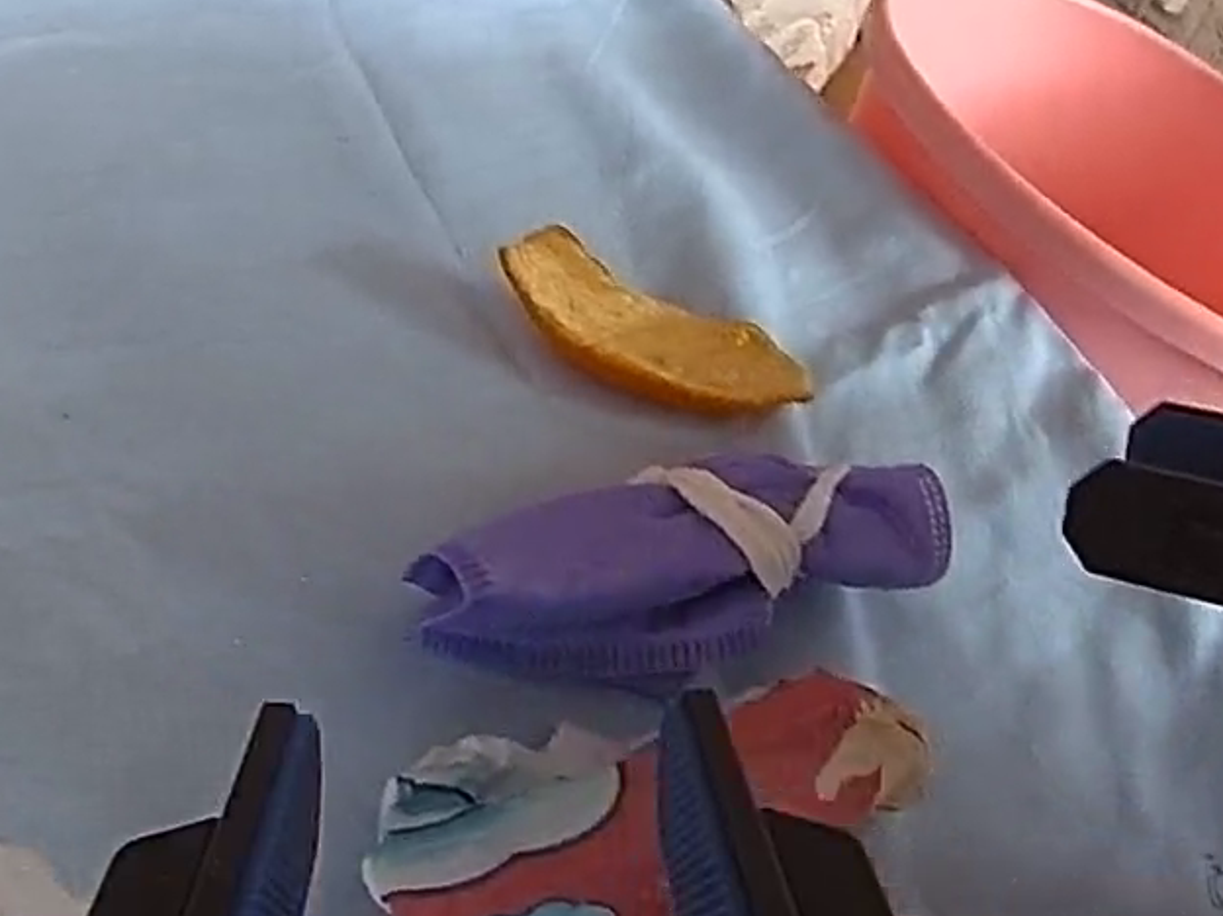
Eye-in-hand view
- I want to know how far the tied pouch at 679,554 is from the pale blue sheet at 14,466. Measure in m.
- Somewhere around 0.116 m.
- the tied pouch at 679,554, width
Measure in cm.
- Around 3.5 cm across.
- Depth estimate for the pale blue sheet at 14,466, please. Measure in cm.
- I'd estimate 20.4 cm.
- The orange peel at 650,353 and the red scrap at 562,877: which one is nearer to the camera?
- I'd say the red scrap.
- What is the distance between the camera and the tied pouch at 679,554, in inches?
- The camera is 7.3 in from the tied pouch at 679,554.
